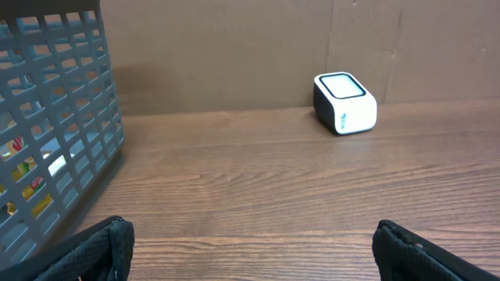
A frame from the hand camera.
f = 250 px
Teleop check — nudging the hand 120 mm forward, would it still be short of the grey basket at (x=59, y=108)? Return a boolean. true
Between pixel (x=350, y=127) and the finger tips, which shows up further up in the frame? Pixel (x=350, y=127) is further up in the frame.
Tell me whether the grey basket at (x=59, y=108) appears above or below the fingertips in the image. In the image, the grey basket at (x=59, y=108) is above the fingertips.
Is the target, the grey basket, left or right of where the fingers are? Measured against the claw, the grey basket lies left.
